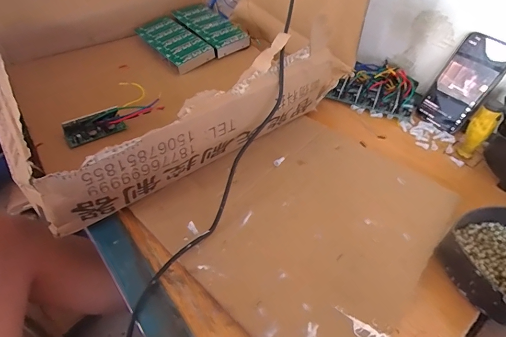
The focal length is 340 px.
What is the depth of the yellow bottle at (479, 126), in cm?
52.3
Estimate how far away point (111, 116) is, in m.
0.49
